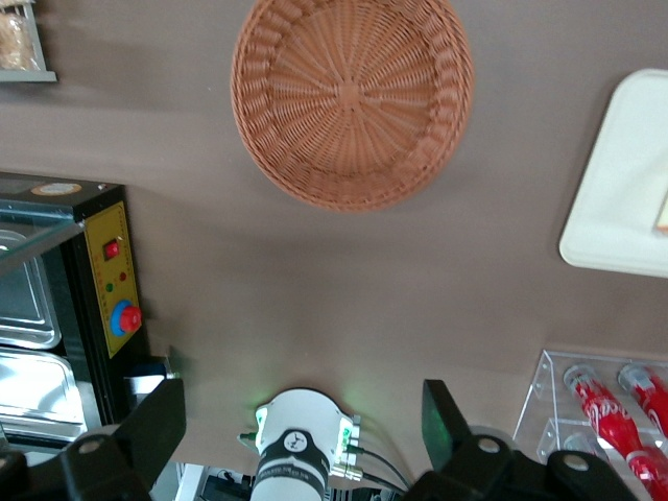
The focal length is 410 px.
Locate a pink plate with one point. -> No pink plate in view, so I can't say.
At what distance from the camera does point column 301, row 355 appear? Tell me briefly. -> Maybe 28.7 in.
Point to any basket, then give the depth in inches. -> column 353, row 99, 21.1 in
